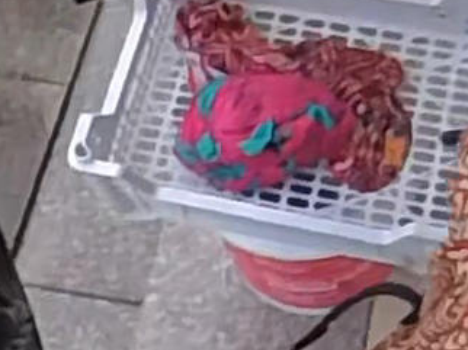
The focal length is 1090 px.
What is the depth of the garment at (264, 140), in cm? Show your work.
Edge pixels: (177, 131), (353, 131)
True size ≈ 19.1 cm
Size in pixels = 353 - 177 = 176 px
Depth = focal length · true size / size in pixels = 1090 · 19.1 / 176 = 118.3 cm
